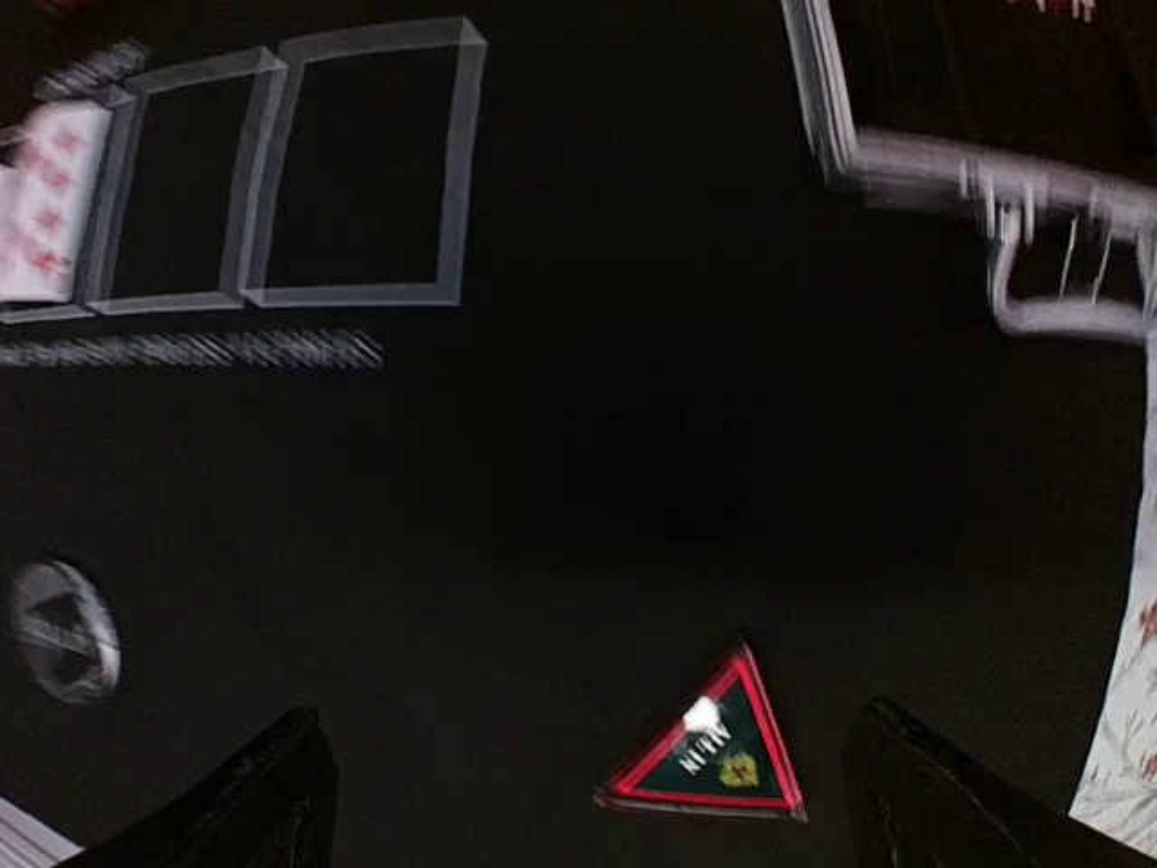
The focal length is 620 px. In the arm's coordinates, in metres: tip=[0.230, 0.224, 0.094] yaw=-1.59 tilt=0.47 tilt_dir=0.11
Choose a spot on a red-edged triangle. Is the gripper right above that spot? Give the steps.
Red-edged triangle: pixel (720, 760)
Going straight down, the gripper lands at: (606, 616)
Offset right in the picture ≈ 0.036 m
Offset up in the picture ≈ -0.050 m
Picture right, in the arm's axes = (cos(yaw), sin(yaw)) = (cos(-1.59), sin(-1.59)) = (-0.019, -1.000)
Picture up, in the arm's axes = (-sin(yaw), cos(yaw)) = (1.000, -0.019)
Move = offset right × picture right + offset up × picture up = 0.036 × (-0.019, -1.000) + (-0.050) × (1.000, -0.019) = (-0.051, -0.035) m
New position = tip + move = (0.230, 0.224) + (-0.051, -0.035) = (0.179, 0.189) m
Length of the move = √((-0.051)² + (-0.035)²) = 0.062 m
Lined up (within 0.02 m)? 0.062 ≥ 0.02, so no
